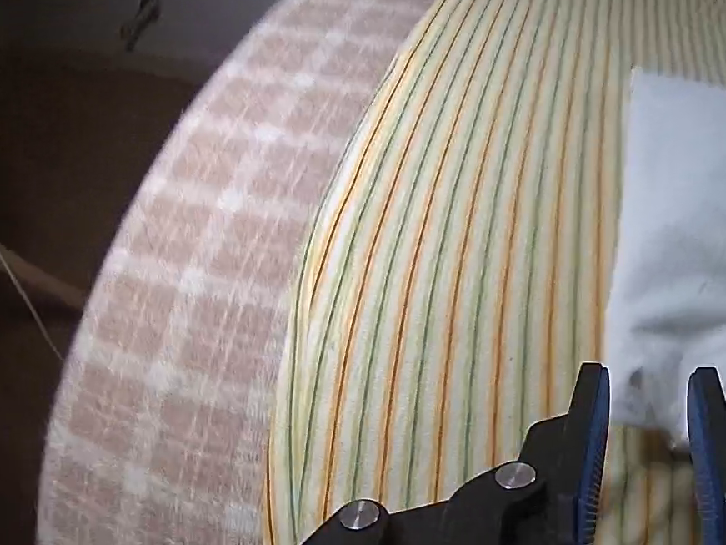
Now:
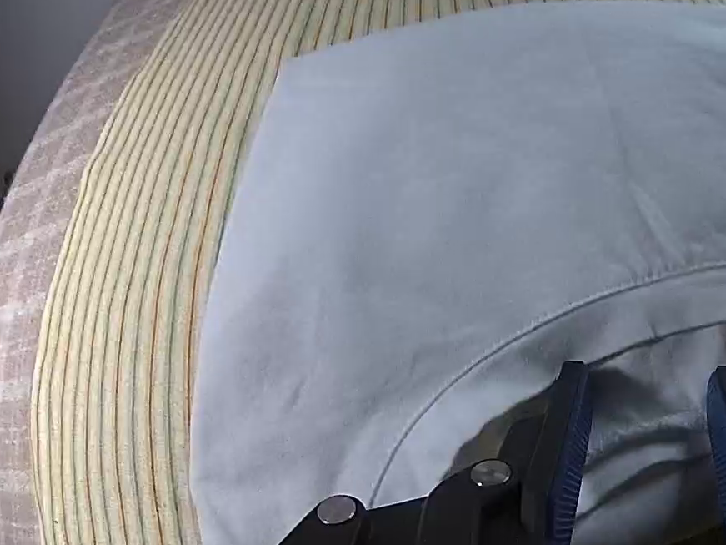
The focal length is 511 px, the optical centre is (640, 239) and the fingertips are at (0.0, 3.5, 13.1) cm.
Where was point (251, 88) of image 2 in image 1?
[584, 70]
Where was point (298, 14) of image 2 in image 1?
[611, 24]
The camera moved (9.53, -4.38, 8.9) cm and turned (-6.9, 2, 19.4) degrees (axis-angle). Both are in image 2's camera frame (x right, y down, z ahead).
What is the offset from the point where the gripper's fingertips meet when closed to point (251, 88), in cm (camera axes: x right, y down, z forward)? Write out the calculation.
Match in image 1: (584, 70)
Lens distortion: too large to triangulate
Depth ~ 16.9 cm
Right of the camera ~ -17.2 cm
Down from the camera ~ -6.6 cm
From the fingertips = (right, down, depth) - fingertips = (-17.2, -6.6, 16.9) - (0.0, 3.5, 13.1) = (-17.2, -10.1, 3.8) cm
If I closed now, would that point be between the fingertips? no
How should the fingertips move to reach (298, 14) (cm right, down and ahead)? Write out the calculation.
Match in image 1: (611, 24)
Lens distortion: too large to triangulate
Depth ~ 19.8 cm
Right of the camera ~ -17.4 cm
Down from the camera ~ -11.5 cm
From the fingertips = (right, down, depth) - fingertips = (-17.4, -11.5, 19.8) - (0.0, 3.5, 13.1) = (-17.4, -15.0, 6.7) cm
If I closed now, would that point be between the fingertips? no
